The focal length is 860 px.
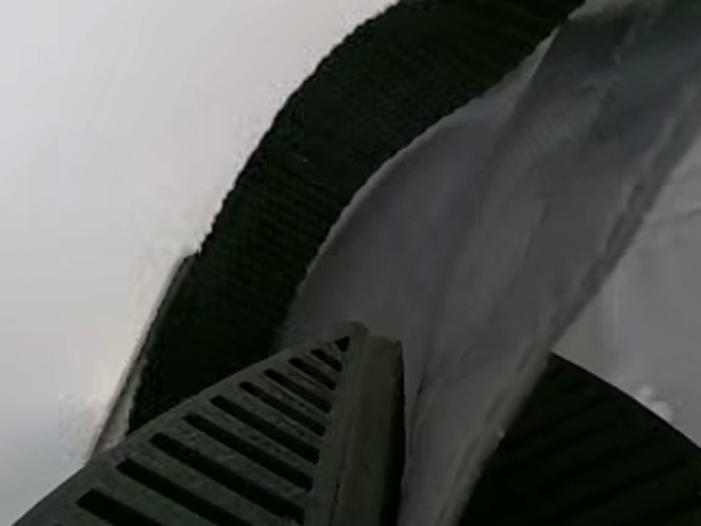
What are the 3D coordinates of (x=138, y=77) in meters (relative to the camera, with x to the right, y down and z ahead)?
(-0.100, -0.089, 0.429)

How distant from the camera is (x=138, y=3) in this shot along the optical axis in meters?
0.401

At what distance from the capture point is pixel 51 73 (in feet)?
1.390

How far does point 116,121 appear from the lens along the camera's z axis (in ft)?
1.459

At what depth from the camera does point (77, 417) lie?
61.5 centimetres

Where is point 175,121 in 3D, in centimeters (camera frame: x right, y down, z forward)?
(-8.6, -7.2, 44.9)

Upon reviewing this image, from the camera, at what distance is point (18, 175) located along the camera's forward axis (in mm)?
463

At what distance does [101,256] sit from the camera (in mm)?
507

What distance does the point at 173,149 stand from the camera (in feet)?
1.511

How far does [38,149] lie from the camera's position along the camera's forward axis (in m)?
0.453

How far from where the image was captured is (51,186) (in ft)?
1.540
